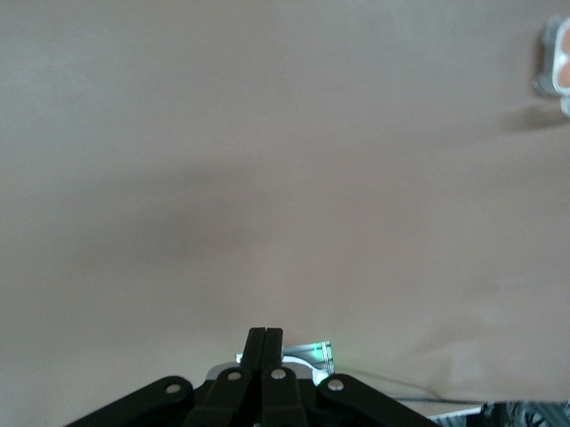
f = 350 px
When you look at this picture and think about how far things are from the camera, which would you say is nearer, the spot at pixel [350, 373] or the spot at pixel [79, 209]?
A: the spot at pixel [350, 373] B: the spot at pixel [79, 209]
B
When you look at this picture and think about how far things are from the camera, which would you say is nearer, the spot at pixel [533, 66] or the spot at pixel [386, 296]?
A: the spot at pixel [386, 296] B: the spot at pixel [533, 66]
B
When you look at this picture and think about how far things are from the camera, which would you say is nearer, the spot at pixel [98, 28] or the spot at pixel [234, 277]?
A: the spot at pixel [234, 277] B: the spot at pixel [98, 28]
B
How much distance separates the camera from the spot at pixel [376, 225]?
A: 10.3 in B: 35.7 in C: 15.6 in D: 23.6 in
D
